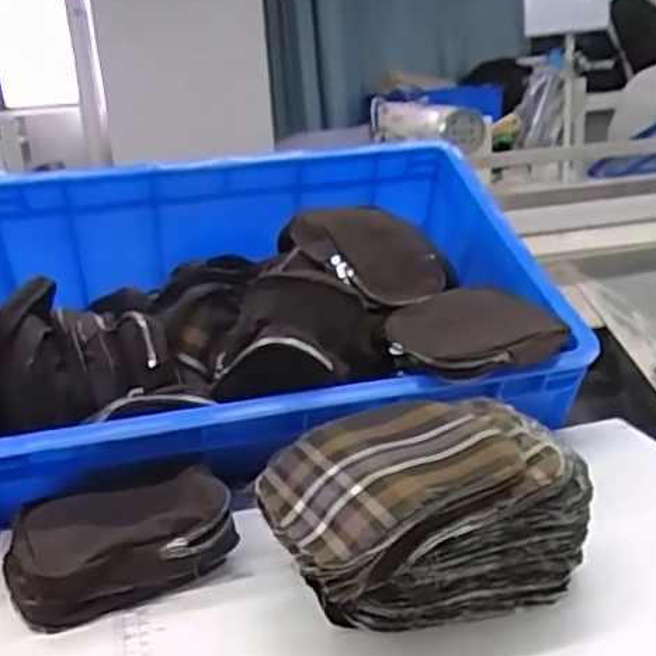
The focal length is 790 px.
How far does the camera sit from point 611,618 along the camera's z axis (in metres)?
0.462

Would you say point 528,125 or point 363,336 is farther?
point 528,125

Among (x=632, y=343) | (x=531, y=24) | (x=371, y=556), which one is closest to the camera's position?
(x=371, y=556)

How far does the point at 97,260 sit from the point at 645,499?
0.623m

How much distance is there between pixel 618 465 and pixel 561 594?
0.604ft

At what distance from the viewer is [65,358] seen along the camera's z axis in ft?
2.166

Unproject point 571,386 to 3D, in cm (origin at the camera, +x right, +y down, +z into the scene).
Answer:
(20.8, 5.0, 67.5)

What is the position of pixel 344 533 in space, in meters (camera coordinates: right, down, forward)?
(0.009, 0.110, 0.421)

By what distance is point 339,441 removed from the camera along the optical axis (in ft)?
1.604

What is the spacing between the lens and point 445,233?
94.3 centimetres

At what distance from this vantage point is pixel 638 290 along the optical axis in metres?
1.040

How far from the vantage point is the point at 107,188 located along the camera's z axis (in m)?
0.840

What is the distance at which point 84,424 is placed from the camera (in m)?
0.572

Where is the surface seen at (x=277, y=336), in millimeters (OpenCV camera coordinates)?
(-38, 6, 600)

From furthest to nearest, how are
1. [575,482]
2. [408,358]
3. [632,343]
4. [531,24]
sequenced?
[531,24] → [632,343] → [408,358] → [575,482]

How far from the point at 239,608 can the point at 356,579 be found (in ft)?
0.364

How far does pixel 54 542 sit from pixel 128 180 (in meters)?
0.440

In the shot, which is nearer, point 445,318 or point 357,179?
point 445,318

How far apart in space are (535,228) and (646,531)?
2.227 ft

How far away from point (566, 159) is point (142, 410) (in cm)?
157.1

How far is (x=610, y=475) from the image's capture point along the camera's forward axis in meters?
0.611

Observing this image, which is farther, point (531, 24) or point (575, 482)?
point (531, 24)

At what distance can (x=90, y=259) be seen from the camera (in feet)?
2.943
